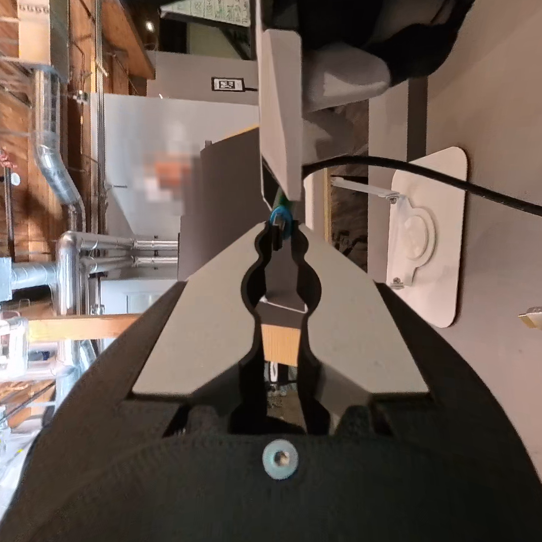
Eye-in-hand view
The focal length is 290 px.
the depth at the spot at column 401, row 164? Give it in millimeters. 179 mm.
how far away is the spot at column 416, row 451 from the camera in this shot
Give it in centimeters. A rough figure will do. 5 cm.
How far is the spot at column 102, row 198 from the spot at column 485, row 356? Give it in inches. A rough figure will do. 192 in.
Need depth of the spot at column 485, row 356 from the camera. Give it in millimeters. 310 mm.
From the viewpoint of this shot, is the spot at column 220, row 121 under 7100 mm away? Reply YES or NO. YES.
